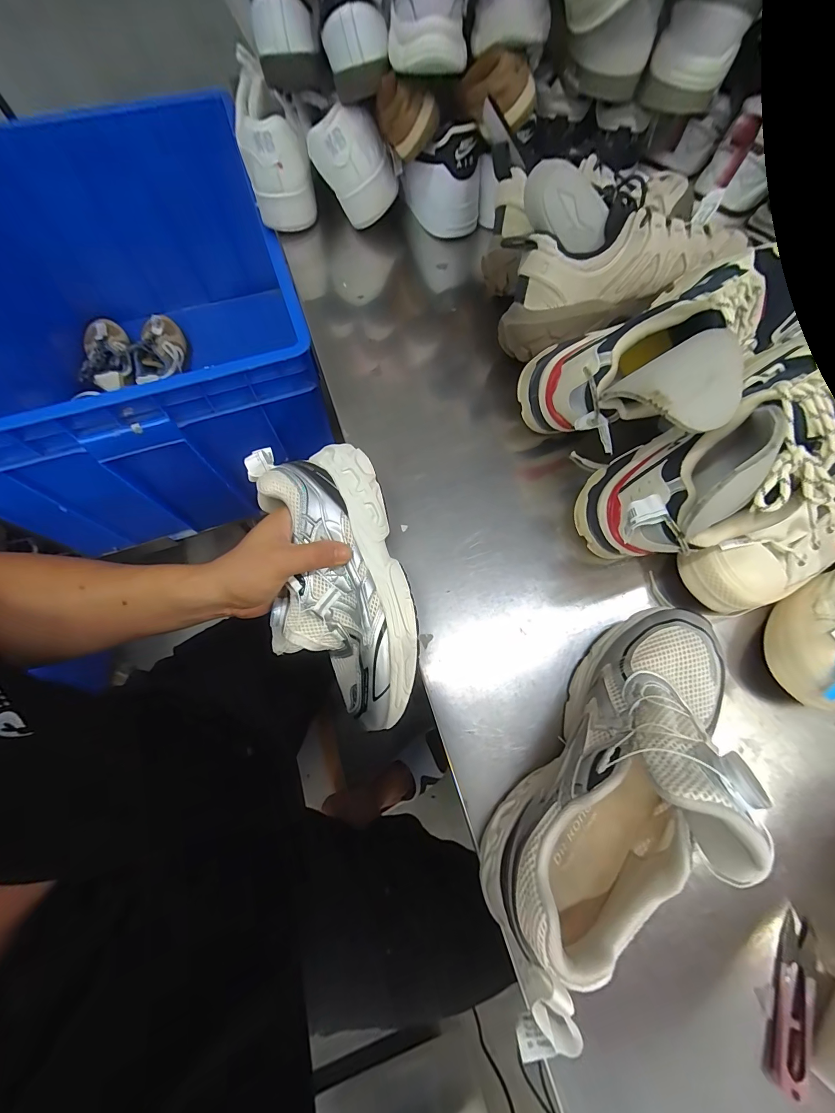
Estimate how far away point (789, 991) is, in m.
0.268
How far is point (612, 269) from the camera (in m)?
0.356
